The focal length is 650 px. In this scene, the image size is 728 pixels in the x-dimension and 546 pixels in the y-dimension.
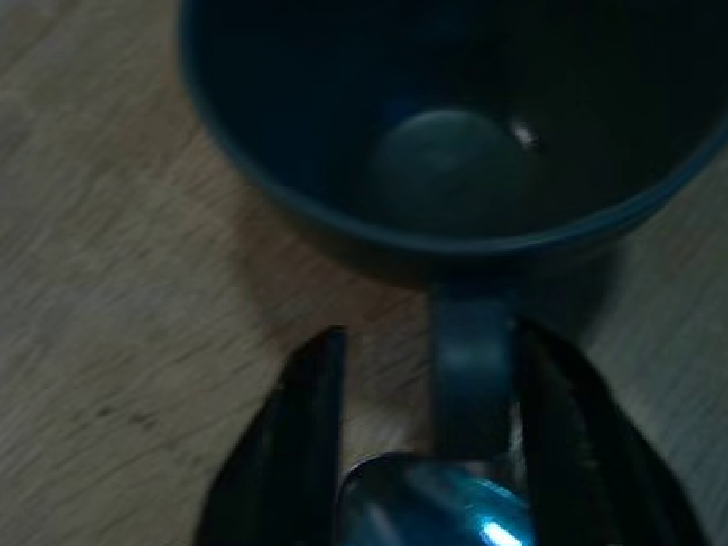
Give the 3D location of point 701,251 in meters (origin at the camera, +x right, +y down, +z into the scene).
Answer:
(0.090, -0.006, 0.171)

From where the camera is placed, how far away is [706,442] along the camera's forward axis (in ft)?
0.505

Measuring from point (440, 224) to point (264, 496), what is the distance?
0.331 ft

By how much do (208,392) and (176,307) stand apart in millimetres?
27

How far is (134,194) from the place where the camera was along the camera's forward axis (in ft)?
0.644

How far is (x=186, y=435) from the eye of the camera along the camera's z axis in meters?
0.169

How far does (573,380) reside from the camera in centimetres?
8.6

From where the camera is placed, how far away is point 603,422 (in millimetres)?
78

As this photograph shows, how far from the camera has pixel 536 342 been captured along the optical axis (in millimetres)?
98

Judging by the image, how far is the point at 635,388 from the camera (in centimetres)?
16.1

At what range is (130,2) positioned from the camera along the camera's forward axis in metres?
0.223

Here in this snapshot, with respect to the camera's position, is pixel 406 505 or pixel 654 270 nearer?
pixel 406 505

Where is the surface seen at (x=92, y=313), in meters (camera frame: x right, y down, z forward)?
(-0.076, 0.012, 0.184)

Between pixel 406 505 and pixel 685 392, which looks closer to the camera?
pixel 406 505

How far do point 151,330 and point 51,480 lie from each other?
0.146 feet

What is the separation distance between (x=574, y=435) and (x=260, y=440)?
0.125 feet

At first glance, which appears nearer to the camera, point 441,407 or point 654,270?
point 441,407

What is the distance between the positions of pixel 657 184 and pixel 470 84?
0.096 metres

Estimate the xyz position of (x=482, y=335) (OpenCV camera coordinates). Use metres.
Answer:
(0.019, 0.010, 0.102)

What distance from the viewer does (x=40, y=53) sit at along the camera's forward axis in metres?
0.219
